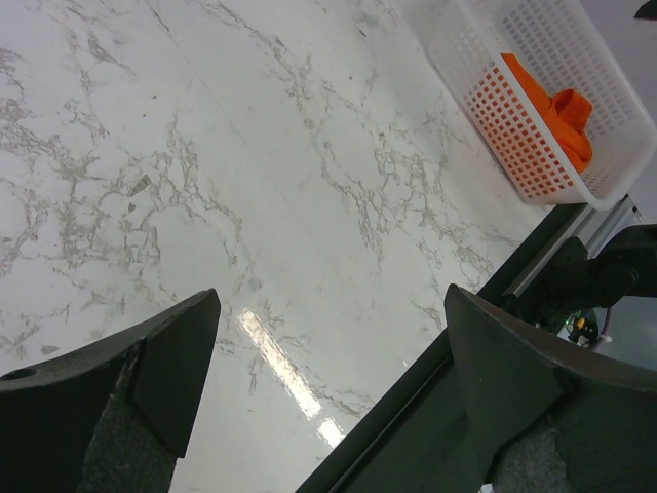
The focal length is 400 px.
From this vantage point, how far off is the spot at (307, 54)?
[A] 47.7 cm
[B] 88.1 cm
[A] 47.7 cm
How far is the spot at (80, 272) from where the picture was taken?
[A] 31.8 cm
[B] 16.8 cm
[A] 31.8 cm
Compare the depth of the spot at (180, 168) and the spot at (369, 122); which is closer to the camera?
[A] the spot at (369, 122)
[B] the spot at (180, 168)
[B] the spot at (180, 168)
What distance is the spot at (17, 64) from the camera at?
[A] 151.3 cm
[B] 33.7 cm
[C] 71.4 cm
[B] 33.7 cm
Give me the range from the camera to the spot at (256, 256).
[A] 38.6 cm
[B] 21.7 cm
[A] 38.6 cm
Compute the depth of the spot at (335, 410) in camera coordinates.
[A] 38.2 cm
[B] 69.0 cm
[C] 124.8 cm
[D] 225.5 cm
[A] 38.2 cm
Give the 3D distance separating the spot at (335, 410) and the spot at (256, 256).
[A] 16.5 cm
[B] 11.4 cm
[C] 7.9 cm
[A] 16.5 cm
